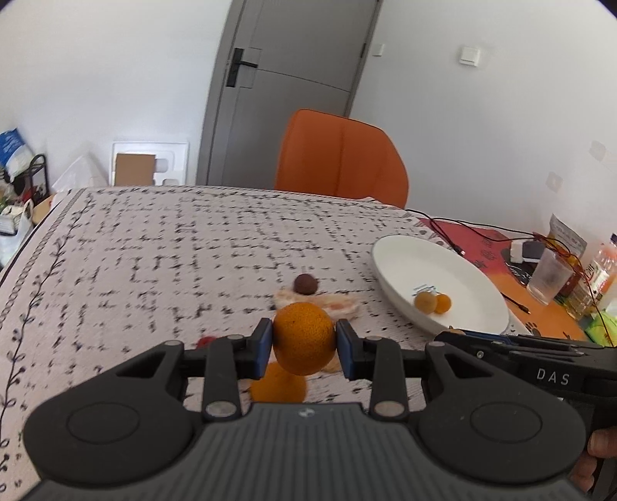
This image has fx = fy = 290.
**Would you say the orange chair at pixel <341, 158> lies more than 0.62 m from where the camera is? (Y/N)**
Y

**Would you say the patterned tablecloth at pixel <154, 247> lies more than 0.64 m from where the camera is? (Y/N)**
N

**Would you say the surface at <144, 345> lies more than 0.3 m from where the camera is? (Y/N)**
N

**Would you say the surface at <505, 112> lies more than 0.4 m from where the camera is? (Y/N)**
Y

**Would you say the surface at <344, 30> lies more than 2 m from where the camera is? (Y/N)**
N

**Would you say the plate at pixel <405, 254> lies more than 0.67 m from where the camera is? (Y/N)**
N

